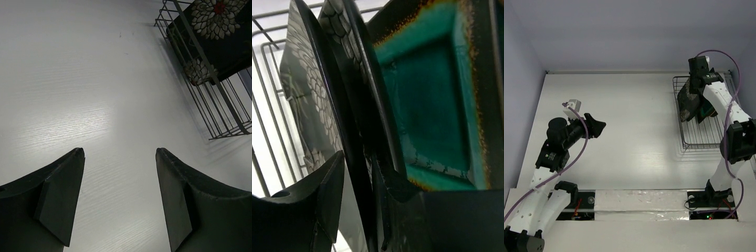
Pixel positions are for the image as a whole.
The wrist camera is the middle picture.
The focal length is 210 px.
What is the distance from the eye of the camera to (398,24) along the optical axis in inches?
7.13

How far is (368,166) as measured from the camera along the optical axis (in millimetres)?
130

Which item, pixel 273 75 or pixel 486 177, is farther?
pixel 273 75

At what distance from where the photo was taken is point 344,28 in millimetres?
120

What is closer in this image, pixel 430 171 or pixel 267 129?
pixel 430 171

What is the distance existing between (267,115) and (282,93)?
0.039 m

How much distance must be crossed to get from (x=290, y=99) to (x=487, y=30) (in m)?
0.230

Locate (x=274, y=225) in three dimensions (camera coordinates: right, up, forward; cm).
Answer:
(-2.4, -2.3, 4.6)

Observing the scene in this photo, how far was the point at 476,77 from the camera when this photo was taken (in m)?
0.134

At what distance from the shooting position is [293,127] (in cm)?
29.4

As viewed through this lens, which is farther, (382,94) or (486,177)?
(486,177)

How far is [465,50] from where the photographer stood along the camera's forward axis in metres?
0.136

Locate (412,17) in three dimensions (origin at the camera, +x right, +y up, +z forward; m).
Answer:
(0.027, 0.085, 0.165)

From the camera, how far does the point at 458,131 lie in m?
0.163

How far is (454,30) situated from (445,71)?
0.029 meters

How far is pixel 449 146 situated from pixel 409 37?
0.098m

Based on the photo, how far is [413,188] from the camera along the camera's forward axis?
8.1 cm

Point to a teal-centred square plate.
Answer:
(427, 94)
